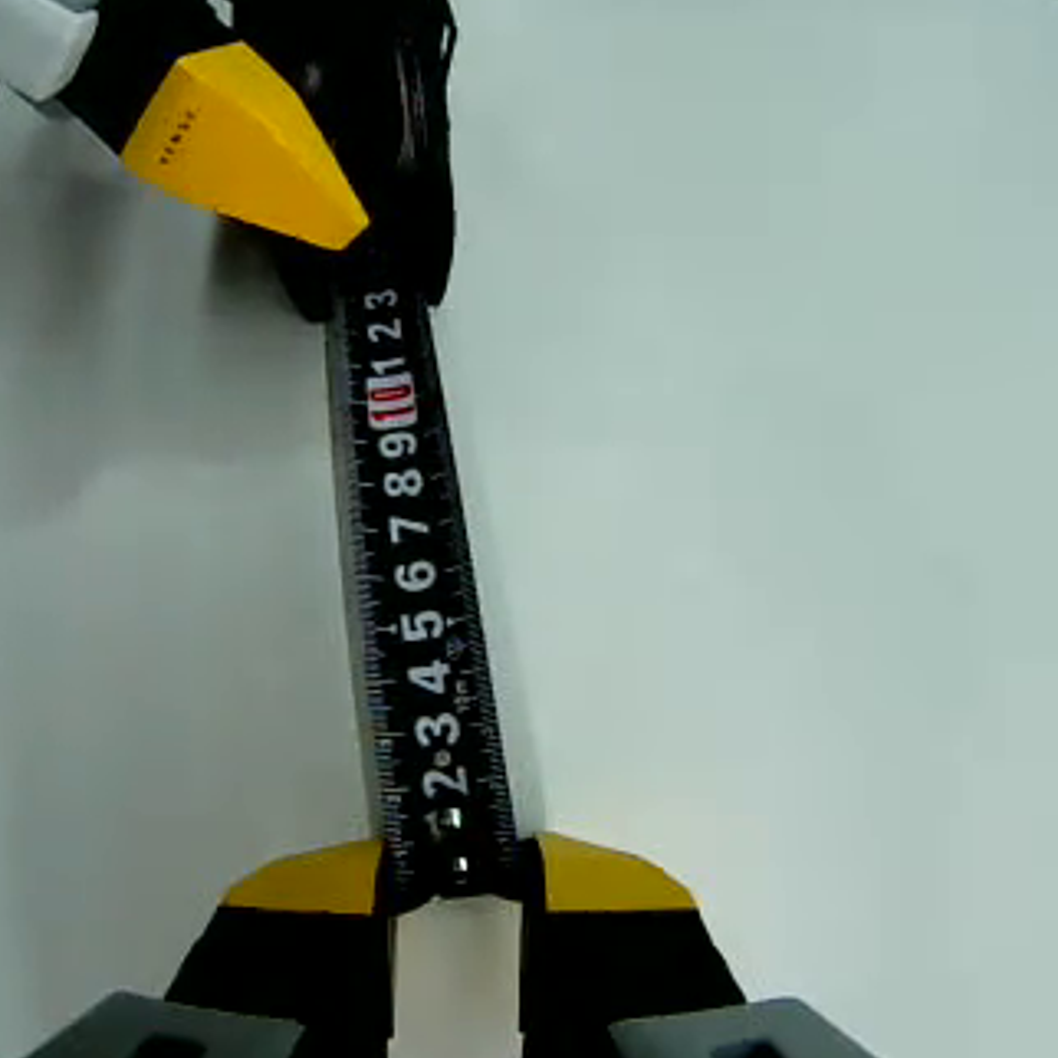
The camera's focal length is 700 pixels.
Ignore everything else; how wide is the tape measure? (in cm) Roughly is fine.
2 cm.
